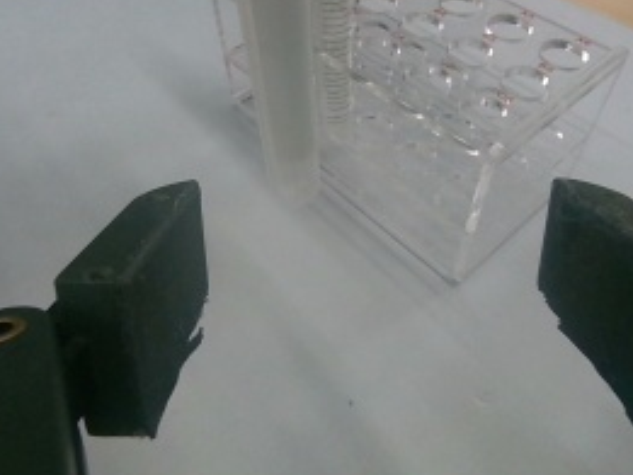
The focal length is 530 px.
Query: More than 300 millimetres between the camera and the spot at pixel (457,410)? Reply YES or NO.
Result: NO
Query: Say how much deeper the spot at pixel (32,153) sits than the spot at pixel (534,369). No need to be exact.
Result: About 74 millimetres.
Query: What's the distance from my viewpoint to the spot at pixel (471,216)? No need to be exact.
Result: It's about 178 millimetres away.
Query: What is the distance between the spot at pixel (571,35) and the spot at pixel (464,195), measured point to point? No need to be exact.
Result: Around 75 millimetres, point to point.
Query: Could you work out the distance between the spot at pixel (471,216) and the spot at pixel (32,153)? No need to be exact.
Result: ~214 millimetres
